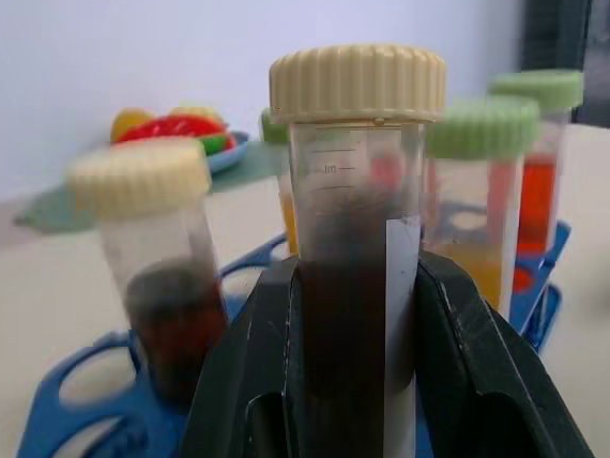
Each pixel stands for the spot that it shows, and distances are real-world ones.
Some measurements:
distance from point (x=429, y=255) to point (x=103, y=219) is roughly 7.7 cm
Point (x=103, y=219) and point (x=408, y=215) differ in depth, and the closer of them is point (x=408, y=215).
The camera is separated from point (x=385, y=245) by 7.5 cm.
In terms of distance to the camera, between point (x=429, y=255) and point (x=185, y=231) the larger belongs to point (x=185, y=231).
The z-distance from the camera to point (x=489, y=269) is 12.8 cm.
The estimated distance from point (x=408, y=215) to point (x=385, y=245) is 0.7 cm.
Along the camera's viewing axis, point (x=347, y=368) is 8.0 cm out.
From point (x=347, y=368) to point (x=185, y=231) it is 6.1 cm.
